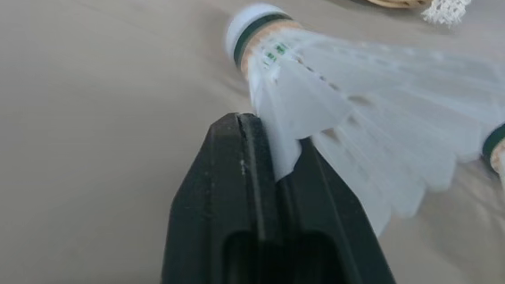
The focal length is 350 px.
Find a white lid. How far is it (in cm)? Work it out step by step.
Location: (248, 15)
Edge pixels: (225, 44), (271, 4)
Size in pixels = √((271 − 225)² + (44 − 4)²) = 61 px
Physical size ≈ 2.3 cm
Distance = focal length × physical size / size in pixels = 350 × 2.3 / 61 = 13.2 cm
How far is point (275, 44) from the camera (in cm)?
11.4
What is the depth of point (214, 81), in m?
0.135
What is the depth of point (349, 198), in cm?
6.3
